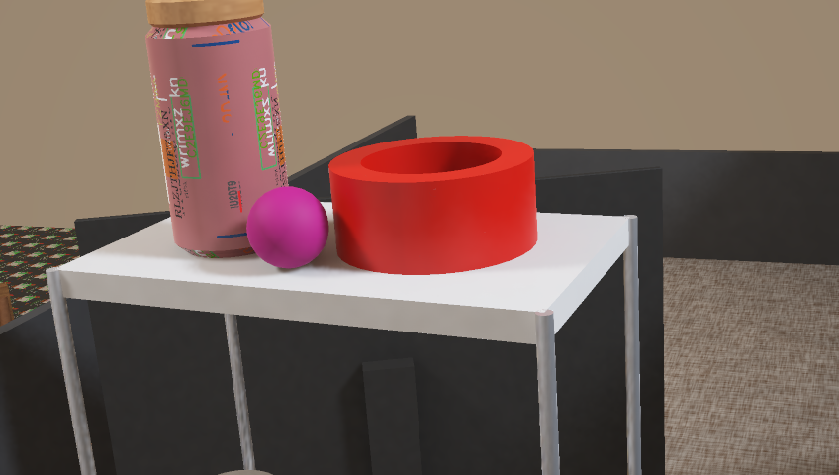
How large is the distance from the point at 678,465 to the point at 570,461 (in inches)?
12.17

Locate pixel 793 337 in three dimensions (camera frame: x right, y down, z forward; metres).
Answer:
(0.645, 0.173, 1.895)

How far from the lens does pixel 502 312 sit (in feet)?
1.637

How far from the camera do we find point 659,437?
4.131 ft

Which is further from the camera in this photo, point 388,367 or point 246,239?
point 388,367

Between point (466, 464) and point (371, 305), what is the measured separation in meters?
0.759

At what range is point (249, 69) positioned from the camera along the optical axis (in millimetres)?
579

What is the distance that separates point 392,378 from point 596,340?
23.1 centimetres

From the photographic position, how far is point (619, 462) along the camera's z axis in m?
1.264

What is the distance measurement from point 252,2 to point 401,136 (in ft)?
6.066

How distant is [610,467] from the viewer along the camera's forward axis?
4.149 feet

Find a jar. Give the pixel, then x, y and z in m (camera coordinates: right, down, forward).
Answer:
[215, 118], at (-0.107, -0.063, 0.577)

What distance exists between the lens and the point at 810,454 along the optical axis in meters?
1.505

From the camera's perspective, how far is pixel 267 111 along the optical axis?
593 millimetres

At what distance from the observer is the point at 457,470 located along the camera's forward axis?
1249 millimetres

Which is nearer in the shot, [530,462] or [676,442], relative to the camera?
[530,462]

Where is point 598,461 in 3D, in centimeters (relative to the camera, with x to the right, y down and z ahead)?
(20.5, 25.7, 126.1)

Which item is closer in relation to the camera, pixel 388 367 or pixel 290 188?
pixel 290 188
